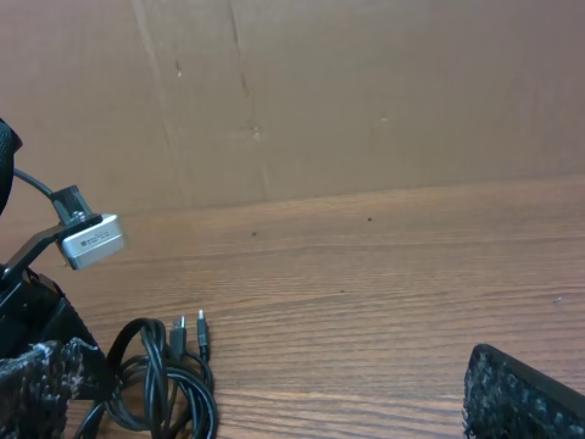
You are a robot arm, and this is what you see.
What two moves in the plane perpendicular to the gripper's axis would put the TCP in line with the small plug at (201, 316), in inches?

2.9 left, 7.0 down

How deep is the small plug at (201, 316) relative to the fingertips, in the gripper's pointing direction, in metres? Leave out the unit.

0.240

